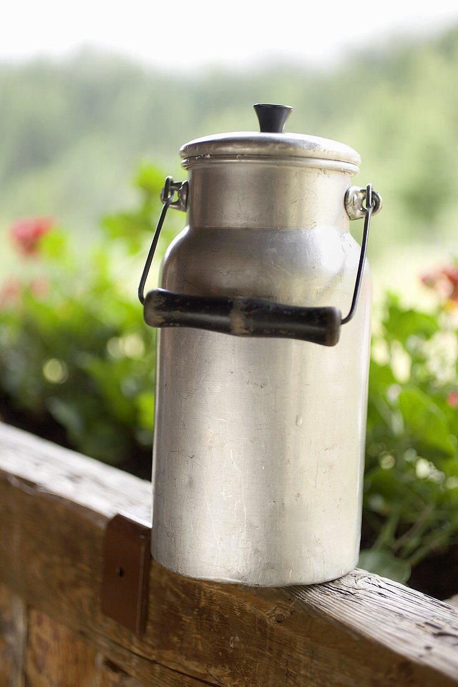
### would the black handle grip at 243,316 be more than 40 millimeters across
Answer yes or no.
no

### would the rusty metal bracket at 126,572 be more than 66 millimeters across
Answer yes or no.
no

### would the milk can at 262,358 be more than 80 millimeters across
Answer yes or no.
yes

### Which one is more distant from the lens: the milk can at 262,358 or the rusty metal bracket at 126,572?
the rusty metal bracket

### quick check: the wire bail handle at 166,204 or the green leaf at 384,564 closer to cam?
the wire bail handle

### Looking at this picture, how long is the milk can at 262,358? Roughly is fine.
28 centimeters

